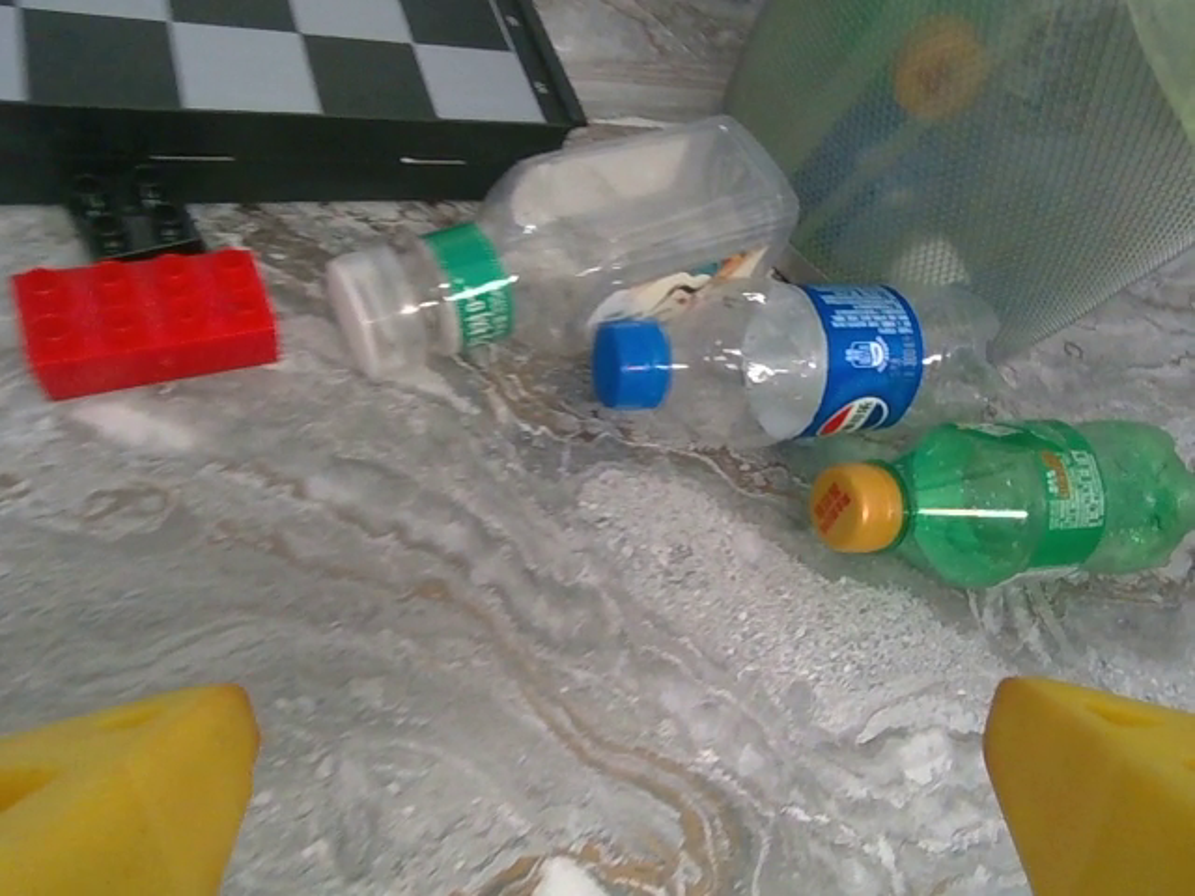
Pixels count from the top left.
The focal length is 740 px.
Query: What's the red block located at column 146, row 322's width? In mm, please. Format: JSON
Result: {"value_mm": 36}
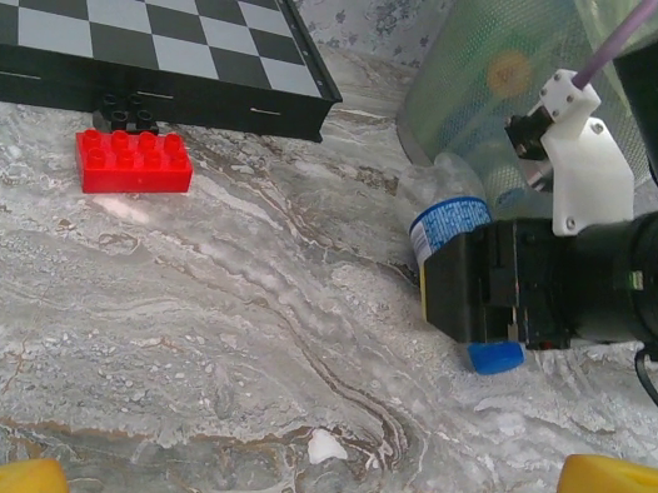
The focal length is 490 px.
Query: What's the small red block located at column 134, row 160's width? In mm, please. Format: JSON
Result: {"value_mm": 37}
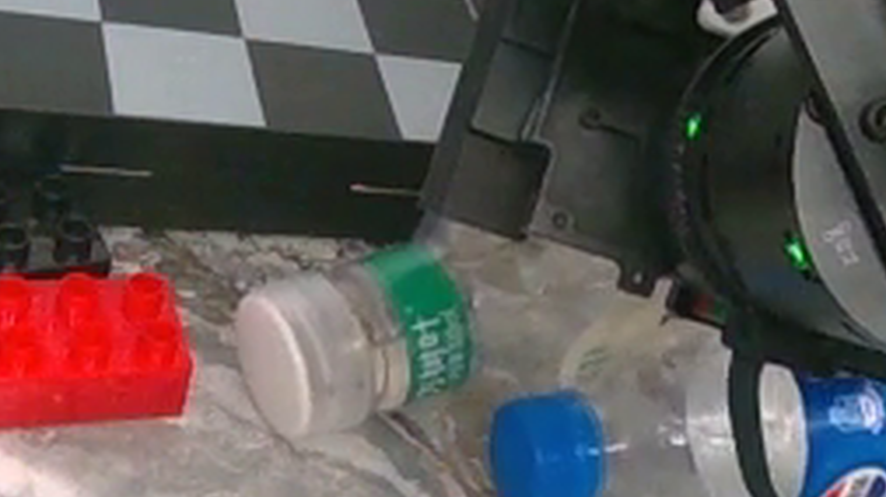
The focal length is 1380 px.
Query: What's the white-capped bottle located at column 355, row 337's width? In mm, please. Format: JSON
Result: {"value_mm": 37}
